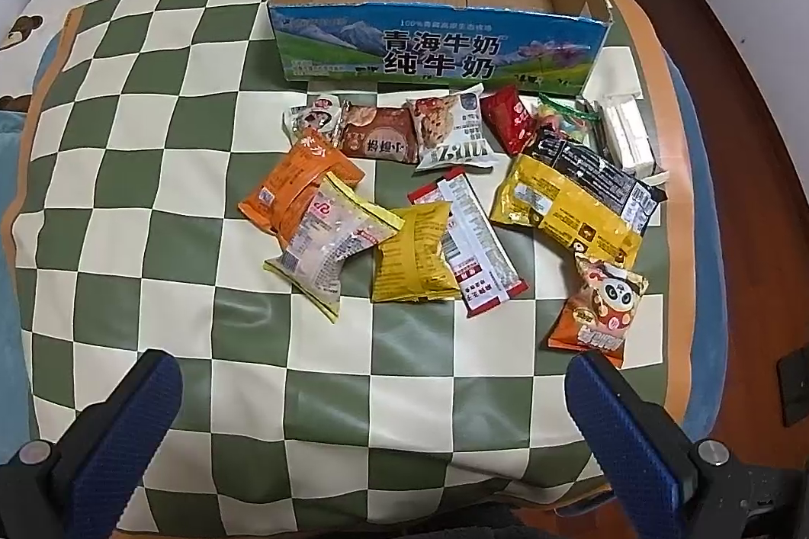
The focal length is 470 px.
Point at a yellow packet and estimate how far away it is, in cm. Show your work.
Location: (415, 255)
Edges: (403, 208), (417, 301)
Span in pixels = sqrt((417 - 403)**2 + (301 - 208)**2) = 94 px
True span ~ 9.0 cm
Distance from the camera = focal length * true span / span in pixels = 470 * 9.0 / 94 = 45.0 cm
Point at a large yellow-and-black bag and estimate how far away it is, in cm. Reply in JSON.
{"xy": [579, 198], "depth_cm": 42.9}
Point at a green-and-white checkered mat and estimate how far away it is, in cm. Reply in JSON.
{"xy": [155, 171], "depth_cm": 48.0}
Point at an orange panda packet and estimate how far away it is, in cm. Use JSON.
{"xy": [598, 305], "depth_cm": 39.9}
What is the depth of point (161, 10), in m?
0.57
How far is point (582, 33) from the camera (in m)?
0.40
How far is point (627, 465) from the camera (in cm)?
7.8
